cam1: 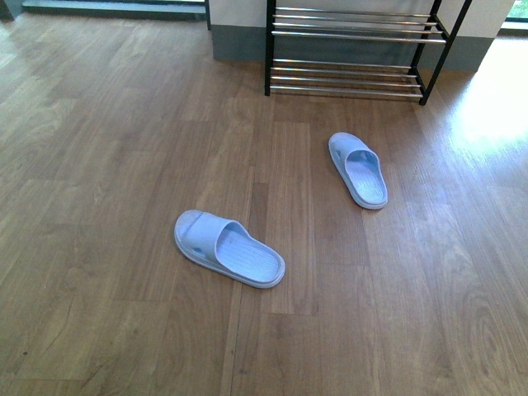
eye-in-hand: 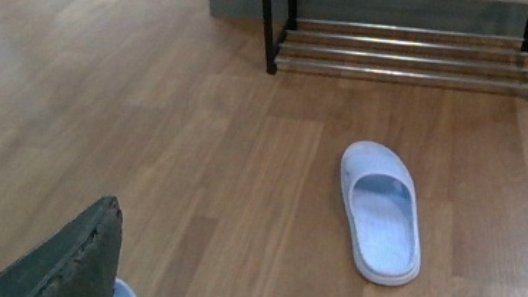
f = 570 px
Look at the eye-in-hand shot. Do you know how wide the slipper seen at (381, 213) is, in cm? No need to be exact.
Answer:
approx. 10 centimeters
